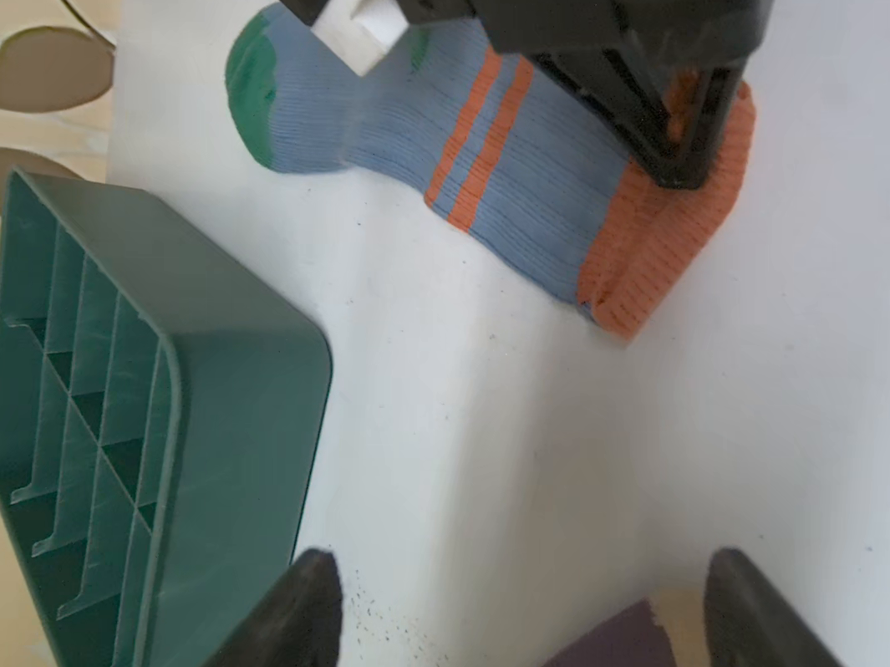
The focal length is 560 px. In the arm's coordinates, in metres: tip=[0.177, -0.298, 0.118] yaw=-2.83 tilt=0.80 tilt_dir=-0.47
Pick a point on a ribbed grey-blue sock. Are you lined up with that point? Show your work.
Ribbed grey-blue sock: at (532, 171)
Spot straight below the gripper: (719, 448)
Error right in the picture ≈ -0.066 m
Error up in the picture ≈ 0.092 m
Picture right, in the arm's axes = (cos(yaw), sin(yaw)) = (cos(-2.83), sin(-2.83)) = (-0.952, -0.307)
Picture up, in the arm's axes = (-sin(yaw), cos(yaw)) = (0.307, -0.952)
Move = error right * picture right + error up * picture up = -0.066 * (-0.952, -0.307) + 0.092 * (0.307, -0.952) = (0.091, -0.067) m
Goal = tip + move = (0.177, -0.298) + (0.091, -0.067) = (0.268, -0.365) m
Length of the move = sqrt(0.091^2 + (-0.067)^2) = 0.113 m
Lined up (within 0.02 m)? 0.113 >= 0.02, so no
